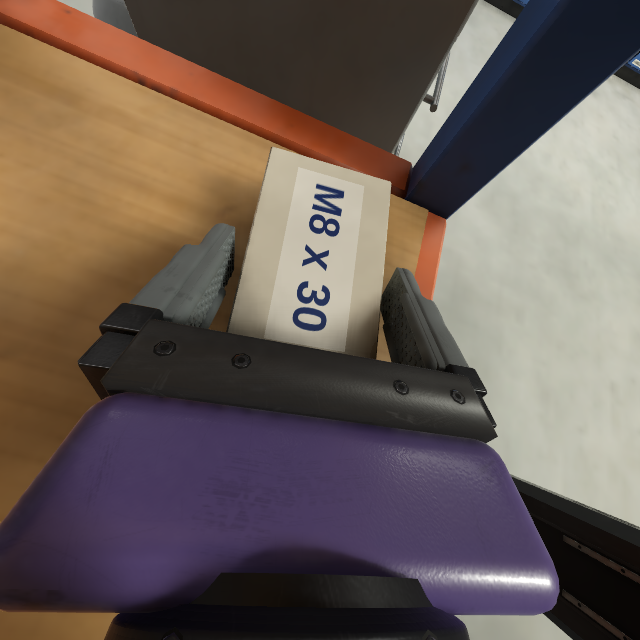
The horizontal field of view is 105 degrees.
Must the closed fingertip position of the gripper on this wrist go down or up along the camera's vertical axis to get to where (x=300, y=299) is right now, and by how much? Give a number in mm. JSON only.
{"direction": "down", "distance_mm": 21}

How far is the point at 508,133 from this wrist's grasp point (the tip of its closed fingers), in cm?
14.6

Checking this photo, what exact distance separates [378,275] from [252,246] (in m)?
0.069

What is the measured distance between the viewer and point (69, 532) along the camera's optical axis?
3.4 cm

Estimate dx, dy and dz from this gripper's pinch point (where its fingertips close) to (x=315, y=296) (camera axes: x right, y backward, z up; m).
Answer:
(0.001, 0.025, -0.020)

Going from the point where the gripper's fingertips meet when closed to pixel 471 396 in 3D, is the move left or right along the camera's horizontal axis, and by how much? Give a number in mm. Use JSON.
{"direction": "right", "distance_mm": 48}

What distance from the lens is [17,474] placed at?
0.412 feet

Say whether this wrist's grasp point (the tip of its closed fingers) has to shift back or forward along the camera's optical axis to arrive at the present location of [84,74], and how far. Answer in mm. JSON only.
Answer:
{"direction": "forward", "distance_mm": 30}

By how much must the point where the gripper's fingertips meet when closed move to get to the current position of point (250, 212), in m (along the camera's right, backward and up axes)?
(-0.049, -0.033, 0.048)

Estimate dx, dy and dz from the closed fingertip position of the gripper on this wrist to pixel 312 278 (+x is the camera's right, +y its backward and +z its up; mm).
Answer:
(-1, 23, -10)

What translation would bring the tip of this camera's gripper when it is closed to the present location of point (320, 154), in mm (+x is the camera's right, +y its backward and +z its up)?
(4, -59, 109)

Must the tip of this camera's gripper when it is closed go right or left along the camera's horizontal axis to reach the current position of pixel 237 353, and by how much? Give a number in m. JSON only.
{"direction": "left", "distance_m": 0.018}

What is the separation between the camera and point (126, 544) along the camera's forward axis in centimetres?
3.4

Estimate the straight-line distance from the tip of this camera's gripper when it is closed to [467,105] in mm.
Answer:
148

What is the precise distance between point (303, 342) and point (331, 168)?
105 millimetres

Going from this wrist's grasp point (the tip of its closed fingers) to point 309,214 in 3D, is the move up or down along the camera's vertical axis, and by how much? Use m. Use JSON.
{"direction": "up", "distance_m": 0.026}

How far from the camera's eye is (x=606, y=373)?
145.2 cm

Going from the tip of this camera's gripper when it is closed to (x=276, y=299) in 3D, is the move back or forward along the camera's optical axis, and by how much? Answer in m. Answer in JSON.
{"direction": "back", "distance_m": 0.029}

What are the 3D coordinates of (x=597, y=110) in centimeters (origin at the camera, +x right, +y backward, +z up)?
(231.0, -204.4, 174.4)
